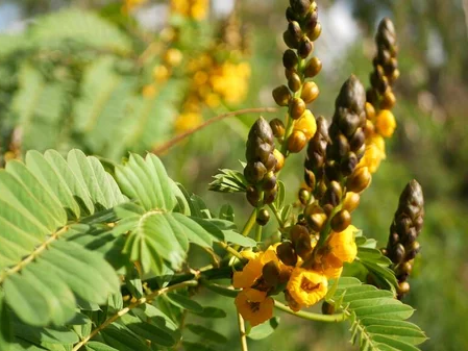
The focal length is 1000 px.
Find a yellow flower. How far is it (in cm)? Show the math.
Location: (306, 286)
Opposite edges: (288, 281), (326, 293)
Apparent size = √((326 − 288)² + (293 − 281)²) = 40 px
Actual size ≈ 2.2 cm
Distance from the camera = focal length × actual size ÷ apparent size = 1000 × 2.2 ÷ 40 = 55.0 cm
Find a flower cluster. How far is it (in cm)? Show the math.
Location: (380, 98)
Opposite edges: (372, 172), (389, 20)
Apparent size = √((389 − 372)² + (172 − 20)²) = 153 px
Actual size ≈ 10.7 cm
Distance from the camera = focal length × actual size ÷ apparent size = 1000 × 10.7 ÷ 153 = 69.9 cm
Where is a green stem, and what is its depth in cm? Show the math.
Location: (313, 315)
Opposite edges: (275, 306), (345, 320)
Apparent size = √((345 − 275)² + (320 − 306)²) = 71 px
Actual size ≈ 4.3 cm
Distance from the camera = focal length × actual size ÷ apparent size = 1000 × 4.3 ÷ 71 = 60.6 cm
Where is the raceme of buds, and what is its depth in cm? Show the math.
Location: (405, 233)
Opposite edges: (398, 297), (413, 180)
Apparent size = √((413 − 398)² + (297 − 180)²) = 118 px
Actual size ≈ 7.3 cm
Distance from the camera = focal length × actual size ÷ apparent size = 1000 × 7.3 ÷ 118 = 61.9 cm
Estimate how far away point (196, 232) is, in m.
0.548
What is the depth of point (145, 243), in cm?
51.2
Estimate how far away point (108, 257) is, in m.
0.513
